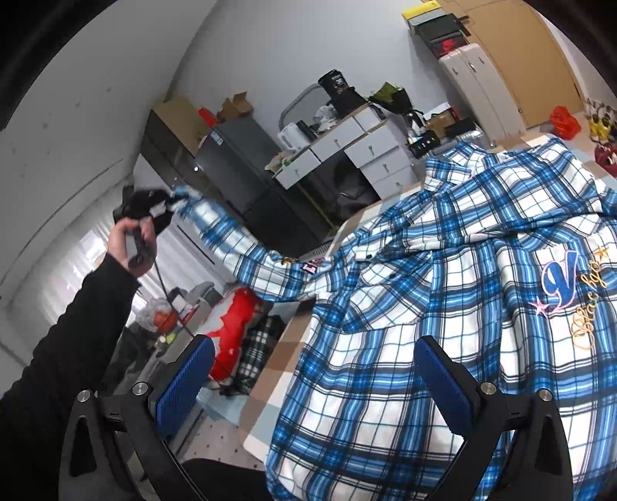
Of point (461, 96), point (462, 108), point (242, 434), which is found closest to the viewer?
point (242, 434)

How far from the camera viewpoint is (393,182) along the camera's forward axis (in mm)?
1409

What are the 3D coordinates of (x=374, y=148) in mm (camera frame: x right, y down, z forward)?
(350, -728, 1291)

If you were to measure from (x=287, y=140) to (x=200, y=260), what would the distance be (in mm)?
2174

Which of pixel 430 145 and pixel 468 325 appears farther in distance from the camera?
pixel 430 145

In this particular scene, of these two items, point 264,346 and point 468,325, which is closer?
point 468,325

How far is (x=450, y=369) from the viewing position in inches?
2.84

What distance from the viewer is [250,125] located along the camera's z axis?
5.835 ft

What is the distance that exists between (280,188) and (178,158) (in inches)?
47.72

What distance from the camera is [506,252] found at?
22.5cm

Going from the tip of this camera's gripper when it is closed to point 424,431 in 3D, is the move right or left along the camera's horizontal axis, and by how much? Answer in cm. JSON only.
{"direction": "right", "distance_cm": 10.1}

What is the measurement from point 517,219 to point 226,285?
324.2 cm

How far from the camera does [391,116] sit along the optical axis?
130.6 centimetres

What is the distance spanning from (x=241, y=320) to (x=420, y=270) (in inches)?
14.58

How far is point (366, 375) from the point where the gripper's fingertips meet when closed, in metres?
0.180

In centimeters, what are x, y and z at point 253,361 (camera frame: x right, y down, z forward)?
(-14.3, 21.1, 49.0)

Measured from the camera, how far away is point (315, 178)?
197.7cm

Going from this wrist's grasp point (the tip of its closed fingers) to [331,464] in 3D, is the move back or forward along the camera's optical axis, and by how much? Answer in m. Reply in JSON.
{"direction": "forward", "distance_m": 0.065}

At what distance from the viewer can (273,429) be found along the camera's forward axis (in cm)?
28.3

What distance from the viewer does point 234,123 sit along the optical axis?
1.660m

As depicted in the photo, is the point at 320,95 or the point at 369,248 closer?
the point at 369,248

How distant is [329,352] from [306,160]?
144.1 centimetres

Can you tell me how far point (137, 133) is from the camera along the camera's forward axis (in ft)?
5.760

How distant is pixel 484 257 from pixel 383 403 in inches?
8.86

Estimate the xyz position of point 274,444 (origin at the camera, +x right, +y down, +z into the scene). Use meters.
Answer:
(-0.055, 0.230, 0.242)

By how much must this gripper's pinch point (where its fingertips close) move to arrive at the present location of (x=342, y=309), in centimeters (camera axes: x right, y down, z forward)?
(4.2, 3.4, 26.3)

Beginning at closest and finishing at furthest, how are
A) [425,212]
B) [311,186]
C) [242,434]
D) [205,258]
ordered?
1. [242,434]
2. [425,212]
3. [311,186]
4. [205,258]
